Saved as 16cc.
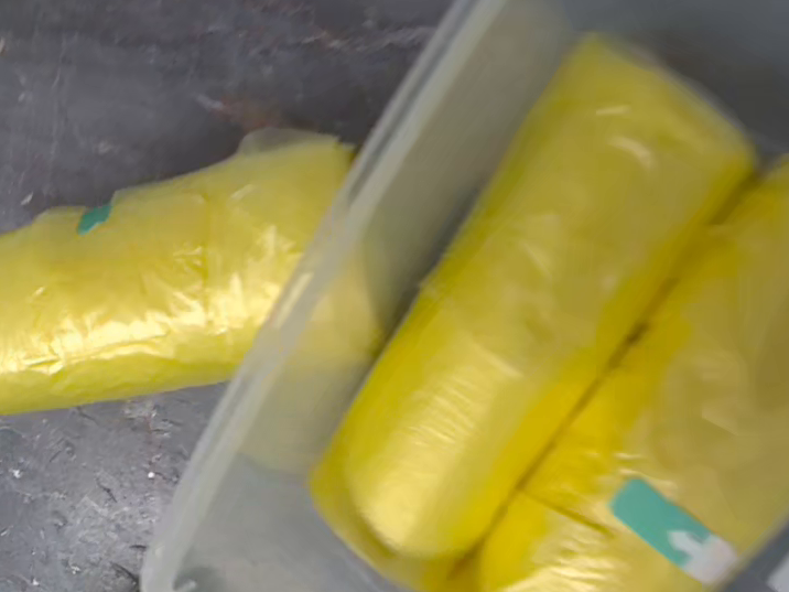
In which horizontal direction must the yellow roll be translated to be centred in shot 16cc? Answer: left
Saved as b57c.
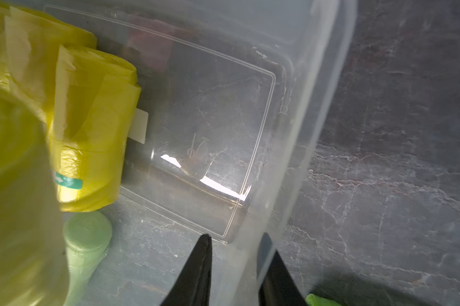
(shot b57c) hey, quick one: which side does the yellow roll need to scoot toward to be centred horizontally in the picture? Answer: right
